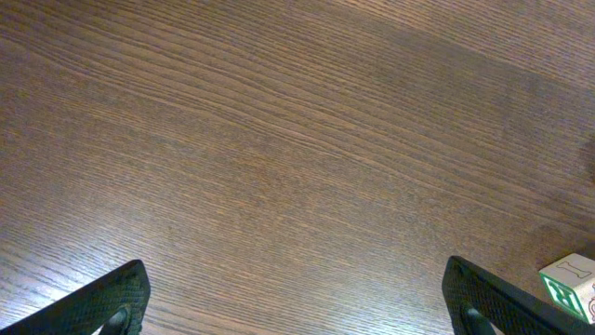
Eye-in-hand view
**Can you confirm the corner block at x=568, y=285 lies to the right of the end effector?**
Yes.

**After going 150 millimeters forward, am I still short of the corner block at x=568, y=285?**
No.

